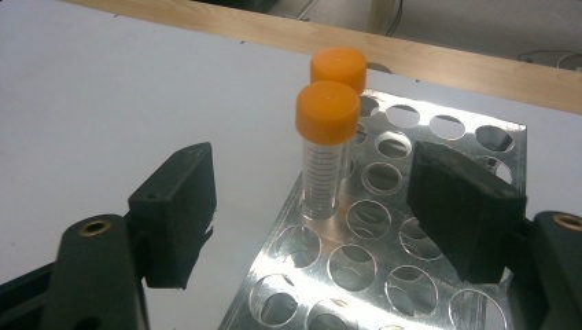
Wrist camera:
- Seen from the camera, which is farther off, the point at (x=56, y=223) or the orange-capped tube at pixel (x=328, y=114)? Reply in plain English.
- That's the point at (x=56, y=223).
- I'd like to know which is nearer the camera: the point at (x=136, y=143) or the metal rack at pixel (x=383, y=274). Reply in plain English.
- The metal rack at pixel (x=383, y=274) is closer to the camera.
- Please report the distance between the lens and the point at (x=460, y=114). No need to be exact. Reply in plain English.
- Roughly 17 centimetres from the viewpoint.
- How much distance separates the camera from the point at (x=126, y=21)? No need to be exact. Reply in plain English.
- 40 centimetres, roughly.
- Length of the straight line joining the metal rack at pixel (x=383, y=274) and the orange-capped tube at pixel (x=328, y=114)? No need to be exact. Reply in plain English.
- The distance is about 7 centimetres.
- Farther one, the point at (x=148, y=272) or the point at (x=339, y=101)? Reply in plain English.
- That would be the point at (x=339, y=101).
- I'd like the distance from the camera to the point at (x=516, y=76). No need to be exact. Reply in plain English.
- Estimated at 32 centimetres.
